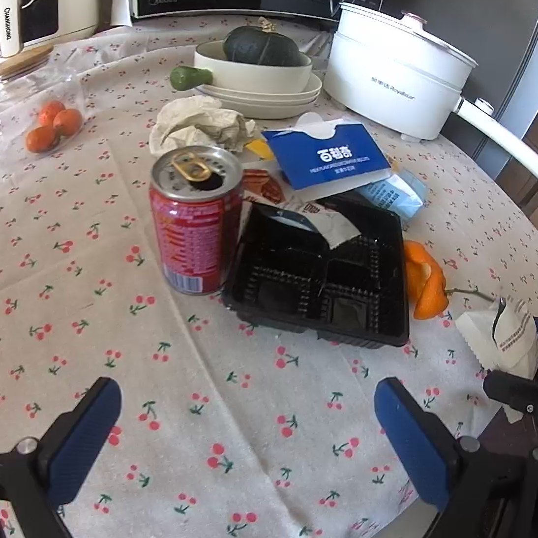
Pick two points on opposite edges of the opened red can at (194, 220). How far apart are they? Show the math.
Real span ≈ 4.7 cm
Edges: (153, 222), (240, 218)
Apparent span = sqrt((240 - 153)^2 + (222 - 218)^2) = 87 px
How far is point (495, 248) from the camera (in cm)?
26.6
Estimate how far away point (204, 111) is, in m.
0.244
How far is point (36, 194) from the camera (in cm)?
23.6
